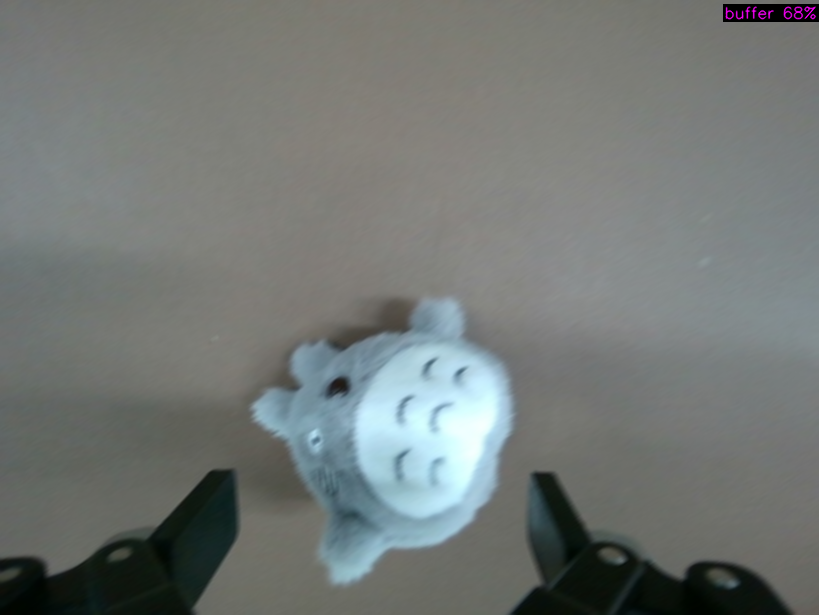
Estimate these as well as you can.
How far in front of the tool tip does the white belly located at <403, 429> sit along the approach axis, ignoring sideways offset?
0.012 meters

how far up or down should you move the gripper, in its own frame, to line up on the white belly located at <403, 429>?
up by 0.020 meters

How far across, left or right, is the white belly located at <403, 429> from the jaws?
right by 0.007 meters

